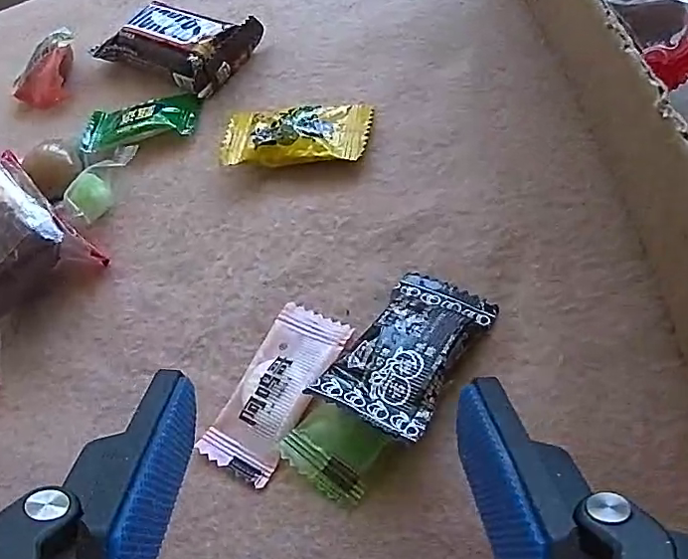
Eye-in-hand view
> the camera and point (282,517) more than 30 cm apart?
No
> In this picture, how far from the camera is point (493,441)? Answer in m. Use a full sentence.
From the viewpoint of this photo, point (493,441) is 0.095 m away.
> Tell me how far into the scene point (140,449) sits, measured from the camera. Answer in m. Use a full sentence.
Relative to the camera, point (140,449) sits at a depth of 0.090 m.
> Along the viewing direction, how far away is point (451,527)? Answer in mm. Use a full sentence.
The estimated depth of point (451,527) from the camera is 131 mm.
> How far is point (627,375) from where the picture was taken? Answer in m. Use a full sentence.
Point (627,375) lies at roughly 0.140 m from the camera.
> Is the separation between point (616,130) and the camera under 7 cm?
No
